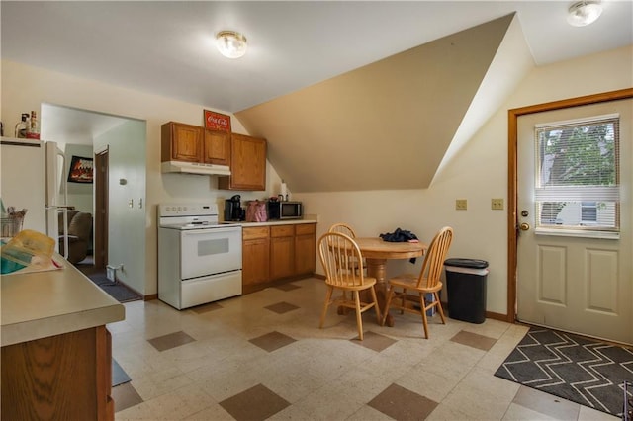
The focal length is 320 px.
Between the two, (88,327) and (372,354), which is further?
(372,354)

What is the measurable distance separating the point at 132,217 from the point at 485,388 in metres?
4.15

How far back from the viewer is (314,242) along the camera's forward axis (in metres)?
4.95

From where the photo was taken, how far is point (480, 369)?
221 cm

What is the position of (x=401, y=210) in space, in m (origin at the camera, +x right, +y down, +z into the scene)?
(1.04, -0.01, 3.88)

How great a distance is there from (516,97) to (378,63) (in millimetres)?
1414

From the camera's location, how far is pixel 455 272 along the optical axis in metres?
3.11

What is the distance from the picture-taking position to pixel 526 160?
302 centimetres

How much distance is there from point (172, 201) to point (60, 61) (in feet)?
5.57

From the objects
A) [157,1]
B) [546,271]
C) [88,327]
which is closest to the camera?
[88,327]

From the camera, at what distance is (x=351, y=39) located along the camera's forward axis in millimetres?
2398

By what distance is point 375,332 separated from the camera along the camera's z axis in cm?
283

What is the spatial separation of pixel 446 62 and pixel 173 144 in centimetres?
293

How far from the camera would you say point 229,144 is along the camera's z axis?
420cm

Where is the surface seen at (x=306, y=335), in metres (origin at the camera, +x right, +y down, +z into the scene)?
(-0.09, 1.08, 2.74)

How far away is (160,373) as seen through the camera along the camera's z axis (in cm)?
214

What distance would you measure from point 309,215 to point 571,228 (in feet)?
10.6

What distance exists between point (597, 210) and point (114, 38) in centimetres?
416

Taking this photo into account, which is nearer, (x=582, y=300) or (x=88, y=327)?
(x=88, y=327)

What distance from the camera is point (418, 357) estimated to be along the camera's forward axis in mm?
2373

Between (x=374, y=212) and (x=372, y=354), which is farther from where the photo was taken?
(x=374, y=212)

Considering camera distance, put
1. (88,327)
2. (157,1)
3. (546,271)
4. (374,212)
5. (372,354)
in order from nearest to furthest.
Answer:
1. (88,327)
2. (157,1)
3. (372,354)
4. (546,271)
5. (374,212)

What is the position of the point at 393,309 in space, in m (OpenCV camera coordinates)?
(0.83, 1.08, 3.44)
